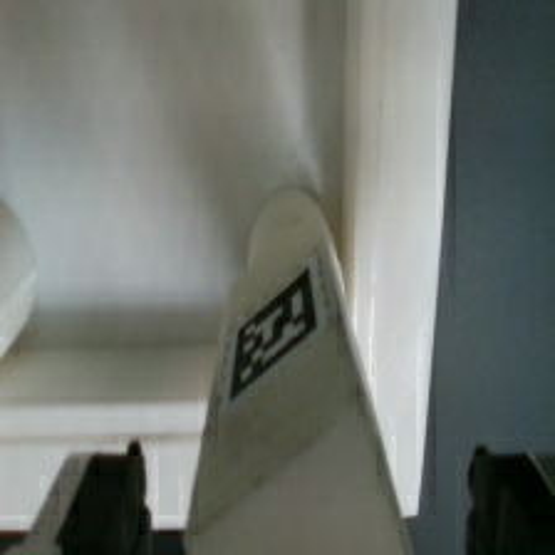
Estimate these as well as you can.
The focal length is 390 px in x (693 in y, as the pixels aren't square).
- the spot at pixel (429, 358) depth value: 13.1 cm
- the spot at pixel (434, 219) distance from lens: 12.2 cm
- est. distance the spot at pixel (18, 216) to the spot at pixel (429, 358): 15.2 cm
- the spot at pixel (184, 462) ↔ the spot at pixel (87, 30) distance: 9.0 cm
- range to the spot at pixel (87, 30): 13.5 cm
- the spot at pixel (288, 154) distance from viewpoint: 14.4 cm
- lens-to-spot at pixel (427, 286) distance: 12.6 cm
